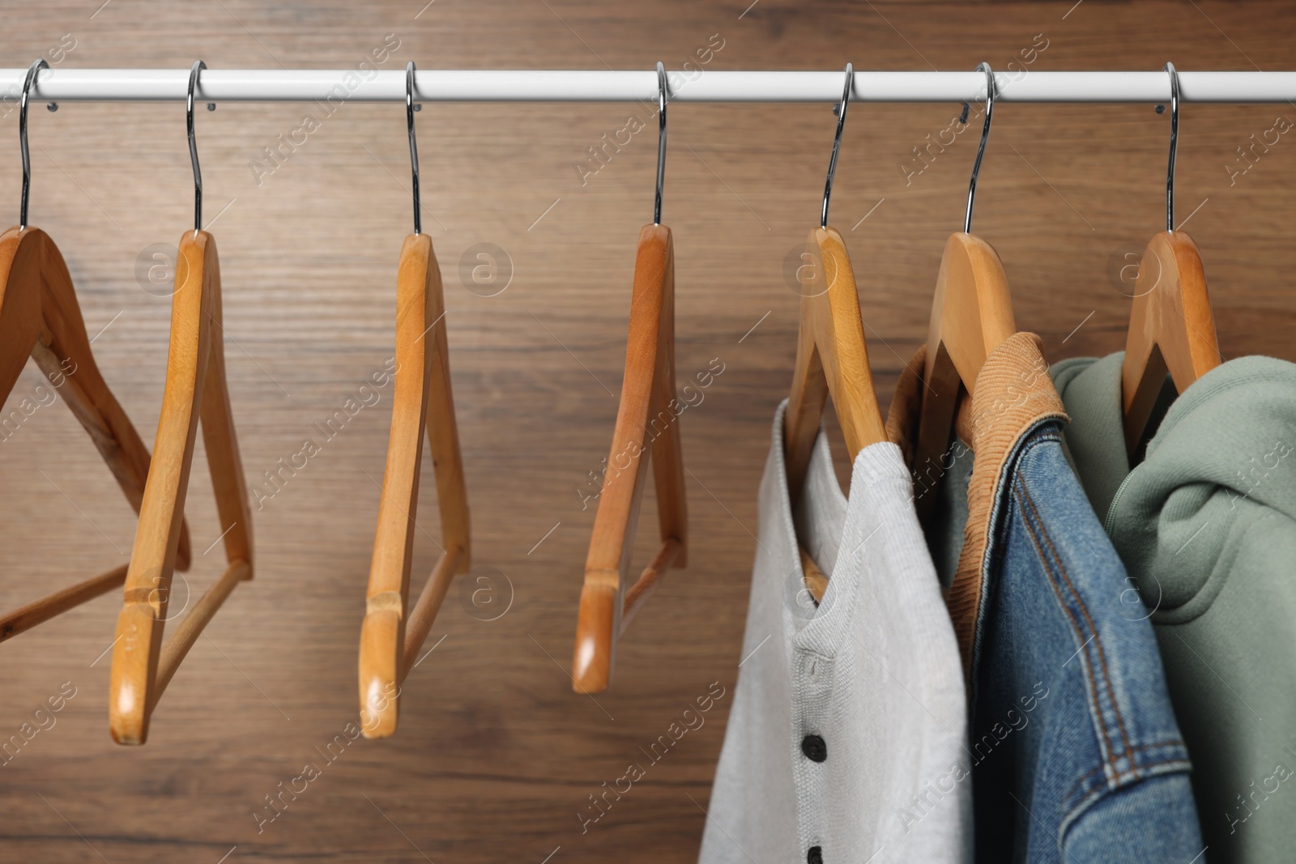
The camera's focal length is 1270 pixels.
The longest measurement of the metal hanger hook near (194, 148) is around 0.063m.
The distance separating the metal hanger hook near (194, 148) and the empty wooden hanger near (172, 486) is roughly 0.126m.
